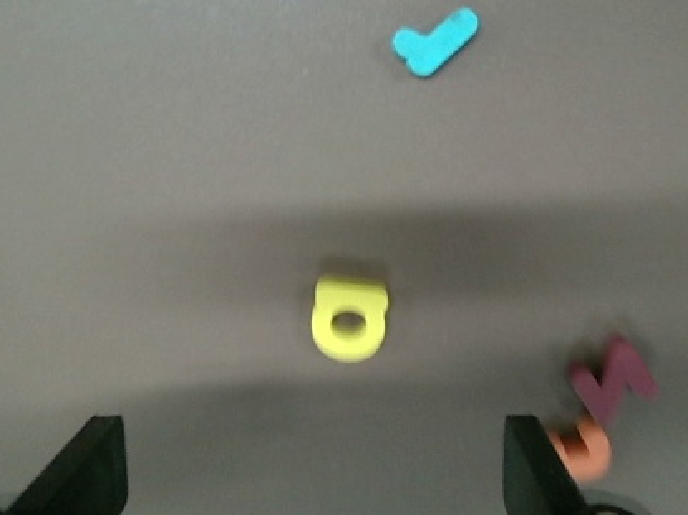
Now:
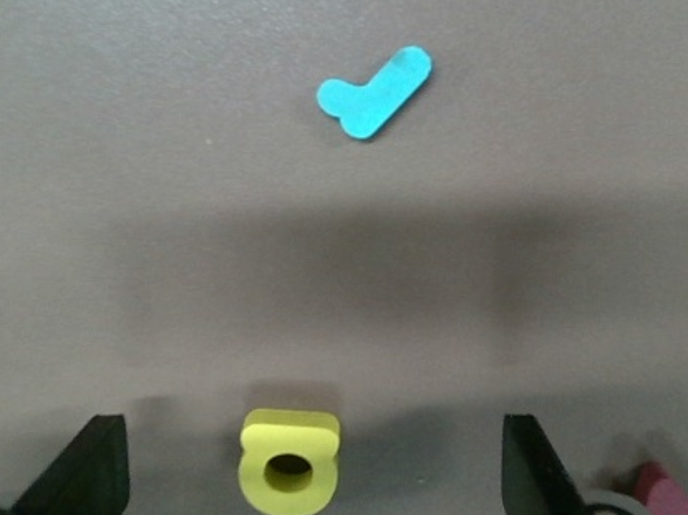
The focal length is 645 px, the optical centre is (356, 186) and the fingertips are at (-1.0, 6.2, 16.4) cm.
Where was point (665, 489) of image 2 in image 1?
[625, 352]
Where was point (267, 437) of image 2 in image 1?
[334, 295]
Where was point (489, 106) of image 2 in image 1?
[519, 58]
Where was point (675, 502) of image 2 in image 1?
[631, 361]
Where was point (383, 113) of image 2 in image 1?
[440, 58]
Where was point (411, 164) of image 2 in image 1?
[458, 98]
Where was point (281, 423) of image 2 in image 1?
[345, 284]
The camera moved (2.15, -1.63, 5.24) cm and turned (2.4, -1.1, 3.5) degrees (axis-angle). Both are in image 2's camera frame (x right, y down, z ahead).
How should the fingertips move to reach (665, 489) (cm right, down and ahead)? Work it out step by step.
In image 1: (625, 352)
Lens distortion: small
With the camera's turn undone = (625, 352) rotated by (-2.4, 1.1, -3.5) degrees = (653, 365)
Shift in y = 365 - 489 = -124 px
Pixels from centre = 365 - 186 = 179 px
Depth = (focal length * move down - pixels from centre * move ahead) / shift = (645 * (-1.63) - 179 * 5.24) / (-124) = (-1051.35 - 937.96) / (-124) = -1989.31 / (-124) = 16.0 cm
Right of the camera: about 7.8 cm
Down from the camera: about 7.6 cm
Offset = (right, down, depth) - fingertips = (7.8, 7.6, 16.0) - (-1.0, 6.2, 16.4) = (8.8, 1.4, -0.4) cm
If I closed now, would that point be between the fingertips? no
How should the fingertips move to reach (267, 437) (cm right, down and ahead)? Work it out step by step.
In image 1: (334, 295)
Lens distortion: small
With the camera's turn undone = (334, 295) rotated by (-2.4, 1.1, -3.5) degrees = (354, 324)
Shift in y = 324 - 437 = -113 px
Pixels from centre = 324 - 186 = 138 px
Depth = (focal length * move down - pixels from centre * move ahead) / shift = (645 * (-1.63) - 138 * 5.24) / (-113) = (-1051.35 - 723.12) / (-113) = -1774.47 / (-113) = 15.7 cm
Right of the camera = (x - centre x) * depth / focal length = (267 - 356) * 15.7 / 645 = -2.2 cm
Down from the camera = (y - centre y) * depth / focal length = (437 - 186) * 15.7 / 645 = 6.1 cm
Offset = (right, down, depth) - fingertips = (-2.2, 6.1, 15.7) - (-1.0, 6.2, 16.4) = (-1.2, -0.1, -0.7) cm
If I closed now, would that point be between the fingertips? yes
